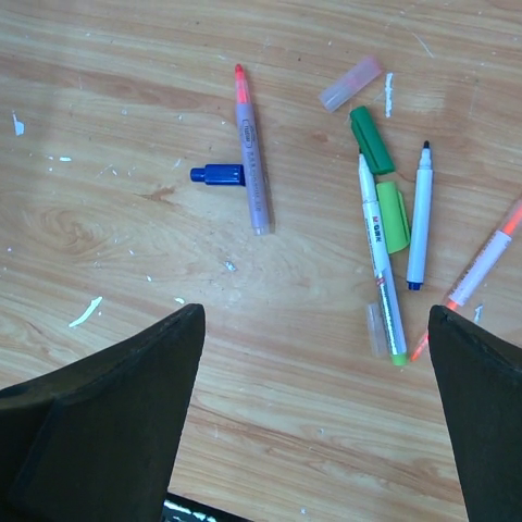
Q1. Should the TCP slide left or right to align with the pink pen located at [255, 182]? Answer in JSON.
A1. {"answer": "left"}

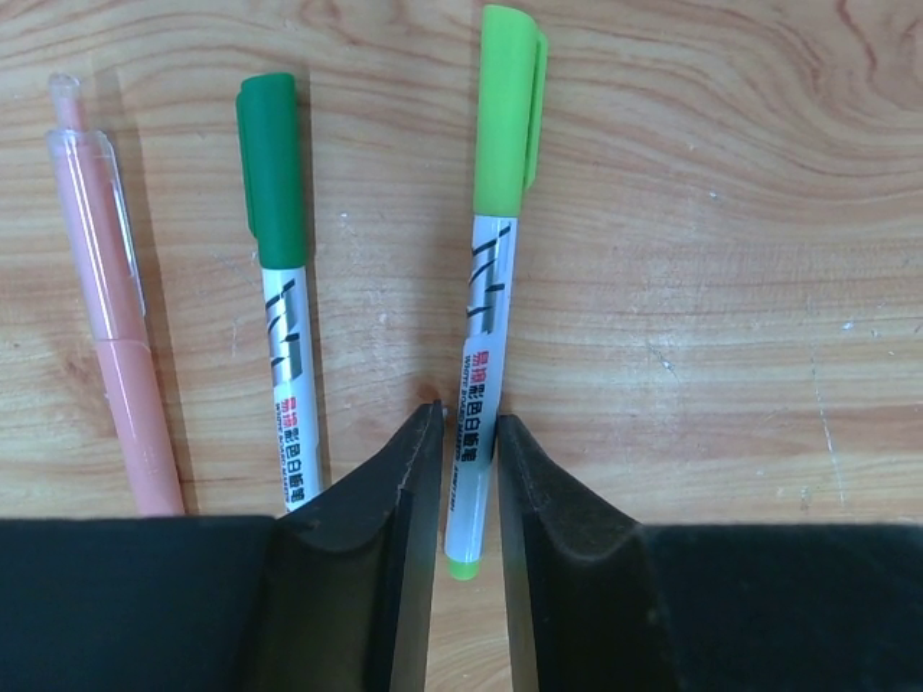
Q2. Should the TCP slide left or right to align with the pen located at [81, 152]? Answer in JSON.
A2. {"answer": "left"}

